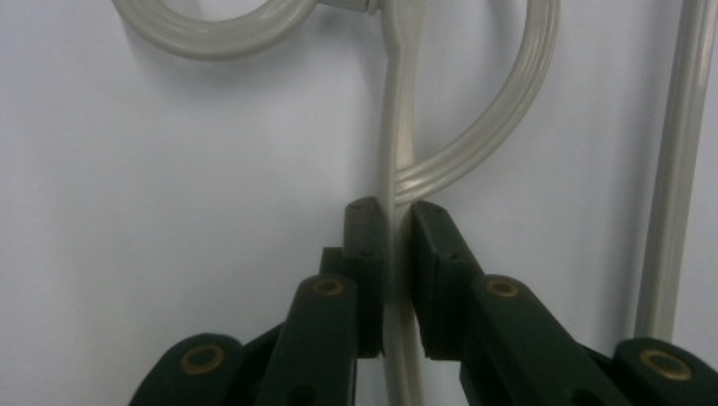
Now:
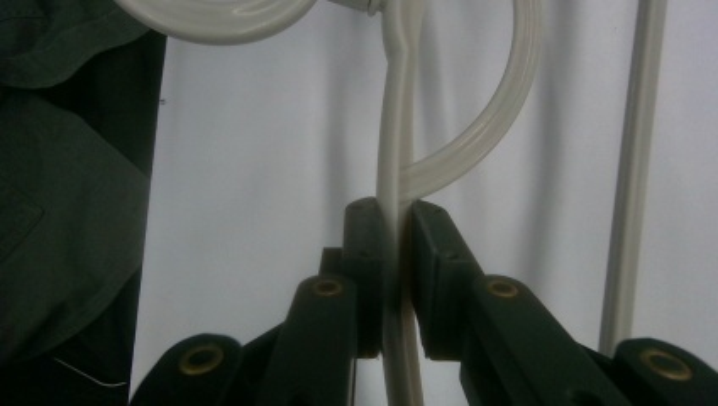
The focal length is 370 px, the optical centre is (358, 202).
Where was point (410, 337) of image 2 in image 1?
on the gripper
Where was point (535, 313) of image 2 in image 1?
on the gripper
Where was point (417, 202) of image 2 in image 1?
on the gripper
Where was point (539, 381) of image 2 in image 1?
on the gripper
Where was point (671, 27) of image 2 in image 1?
out of view
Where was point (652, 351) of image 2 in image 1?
on the gripper
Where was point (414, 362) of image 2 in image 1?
on the gripper
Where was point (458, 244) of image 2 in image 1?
on the gripper
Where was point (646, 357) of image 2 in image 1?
on the gripper
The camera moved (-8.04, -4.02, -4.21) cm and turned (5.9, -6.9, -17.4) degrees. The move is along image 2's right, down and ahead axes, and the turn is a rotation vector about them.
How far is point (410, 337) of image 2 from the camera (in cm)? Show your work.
Match in image 1: it moves with the camera, so can't triangulate
Depth ≈ 9.0 cm
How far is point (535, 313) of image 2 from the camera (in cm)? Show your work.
Match in image 1: it moves with the camera, so can't triangulate
Depth ≈ 6.0 cm
